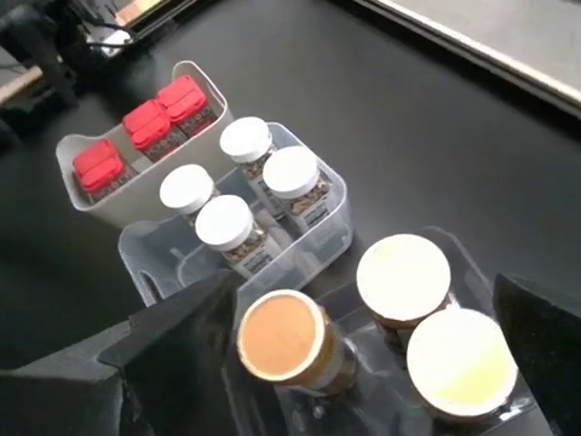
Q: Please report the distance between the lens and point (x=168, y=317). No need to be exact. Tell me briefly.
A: Roughly 77 millimetres.
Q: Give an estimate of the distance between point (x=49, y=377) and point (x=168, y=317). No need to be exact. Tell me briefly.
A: Around 30 millimetres.
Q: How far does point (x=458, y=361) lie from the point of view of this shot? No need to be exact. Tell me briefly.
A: About 203 millimetres from the camera.
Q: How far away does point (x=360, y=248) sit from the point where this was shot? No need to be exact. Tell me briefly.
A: It's about 389 millimetres away.
